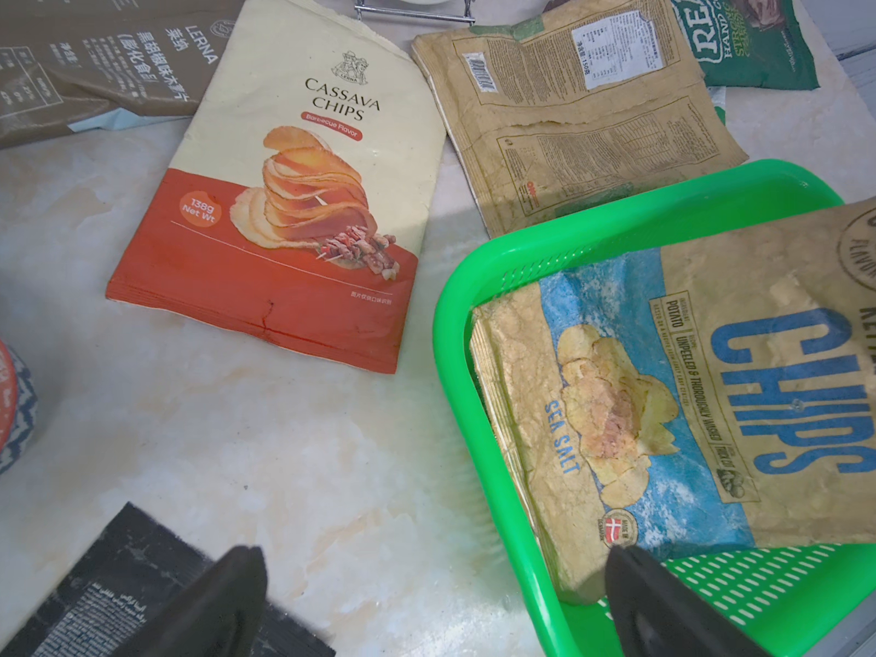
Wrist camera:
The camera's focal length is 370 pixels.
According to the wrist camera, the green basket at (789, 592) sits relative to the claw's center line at 132 millimeters down.
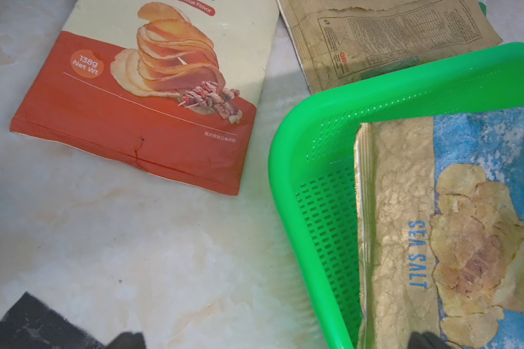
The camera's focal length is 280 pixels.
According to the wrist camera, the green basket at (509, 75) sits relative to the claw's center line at 43 millimeters up.
